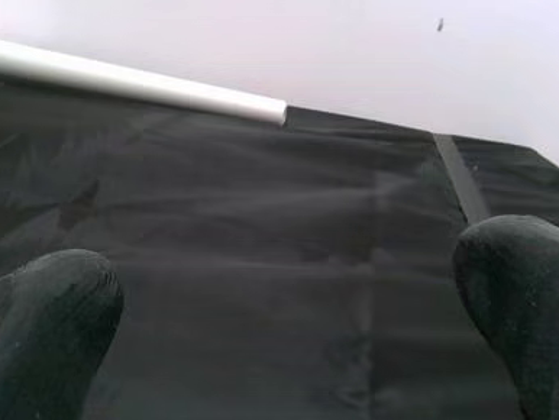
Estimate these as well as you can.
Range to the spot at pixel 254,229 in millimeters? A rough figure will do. 359
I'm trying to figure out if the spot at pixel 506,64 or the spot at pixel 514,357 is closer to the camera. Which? spot at pixel 514,357
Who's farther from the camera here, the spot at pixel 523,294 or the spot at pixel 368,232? spot at pixel 368,232
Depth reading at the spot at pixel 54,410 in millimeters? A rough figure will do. 72
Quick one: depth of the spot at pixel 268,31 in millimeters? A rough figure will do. 600
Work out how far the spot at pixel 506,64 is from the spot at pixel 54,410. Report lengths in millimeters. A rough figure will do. 590
